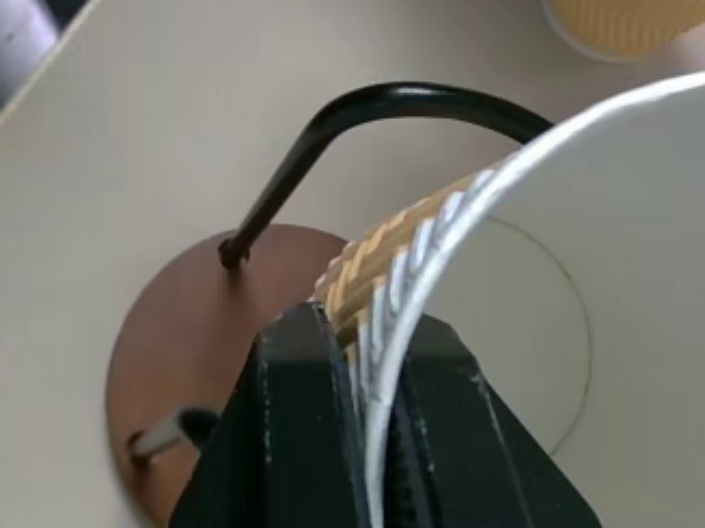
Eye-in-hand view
distance from camera to point 337,279?
The camera is separated from point 337,279 by 0.10 meters.
distance from camera to point 158,108?
The camera is separated from point 158,108 by 0.27 meters.
distance from camera to point 266,451?
The camera is separated from point 266,451 by 0.06 meters.
distance from camera to point 149,3?
The camera is separated from point 149,3 by 0.27 meters.
distance from camera to point 46,498?
The camera is separated from point 46,498 by 0.23 meters.
distance from camera to point 410,460?
The camera is separated from point 410,460 by 0.07 meters.
Depth to point 205,48, please.
The camera's distance to point 205,48 comes out to 0.28 meters.
